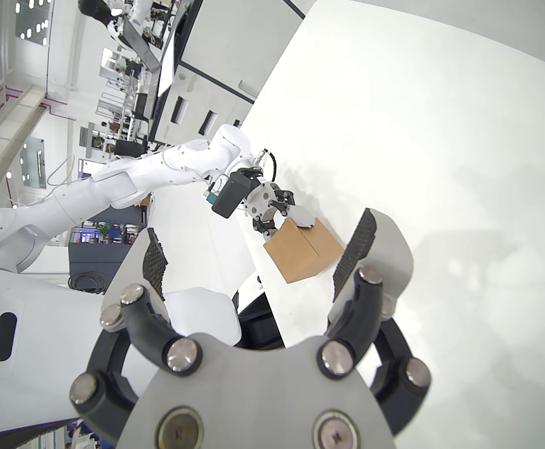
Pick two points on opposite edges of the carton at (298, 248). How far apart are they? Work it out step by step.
Physical size ≈ 11.5 cm
Endpoints: (275, 263), (329, 229)
Size in pixels = sqrt((329 - 275)^2 + (263 - 229)^2) = 64 px
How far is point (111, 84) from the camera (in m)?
4.535
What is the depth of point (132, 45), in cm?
80.4
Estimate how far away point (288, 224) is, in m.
0.336
